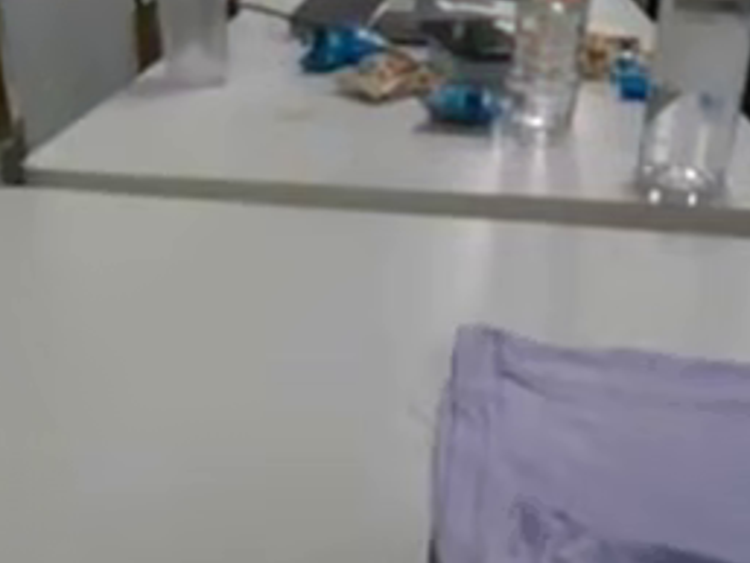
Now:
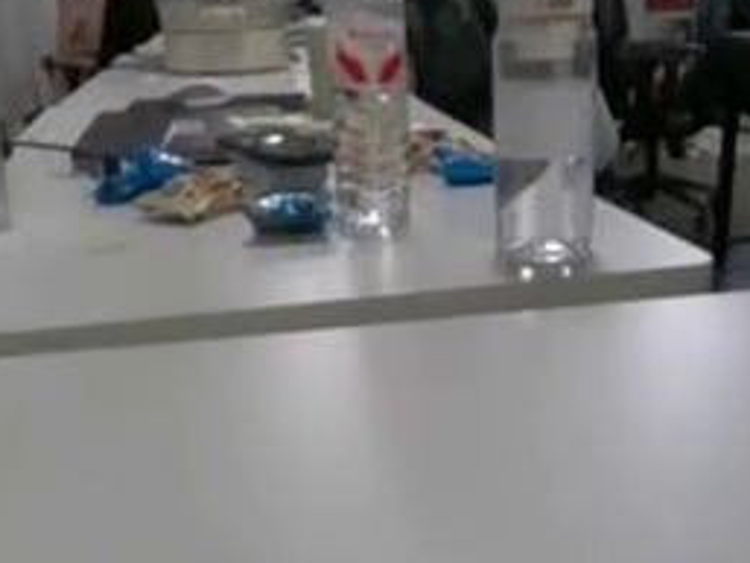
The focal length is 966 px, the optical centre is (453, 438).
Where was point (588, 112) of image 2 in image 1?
[743, 50]
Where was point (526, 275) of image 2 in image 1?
[654, 198]
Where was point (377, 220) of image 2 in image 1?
[540, 123]
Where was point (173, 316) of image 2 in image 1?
[338, 185]
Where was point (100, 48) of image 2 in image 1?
out of view
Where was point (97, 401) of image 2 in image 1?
[260, 247]
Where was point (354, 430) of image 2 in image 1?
[452, 305]
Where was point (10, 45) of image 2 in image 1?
out of view
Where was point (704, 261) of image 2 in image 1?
out of view
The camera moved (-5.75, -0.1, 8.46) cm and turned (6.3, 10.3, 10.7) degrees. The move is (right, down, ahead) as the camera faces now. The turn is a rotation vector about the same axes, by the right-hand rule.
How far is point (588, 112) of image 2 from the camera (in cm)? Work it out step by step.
In image 1: (743, 50)
Lens distortion: small
With the camera's turn undone = (743, 50) rotated by (-6.3, -10.3, -10.7) degrees = (494, 150)
Parallax in x = 494 − 588 = -94 px
Pixels from centre = 494 − 453 = 41 px
Depth = (focal length × move right − pixels from centre × move ahead) / parallax = (966 × (-5.75) − 41 × 8.46) / (-94) = (-5554.5 − 346.86) / (-94) = -5901.36 / (-94) = 62.8 cm
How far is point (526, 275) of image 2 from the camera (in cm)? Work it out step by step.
In image 1: (654, 198)
Lens distortion: small
With the camera's turn undone = (654, 198) rotated by (-6.3, -10.3, -10.7) degrees = (440, 295)
Parallax in x = 440 − 526 = -86 px
Pixels from centre = 440 − 453 = -13 px
Depth = (focal length × move right − pixels from centre × move ahead) / parallax = (966 × (-5.75) − (-13) × 8.46) / (-86) = (-5554.5 − (-109.98)) / (-86) = -5444.52 / (-86) = 63.3 cm
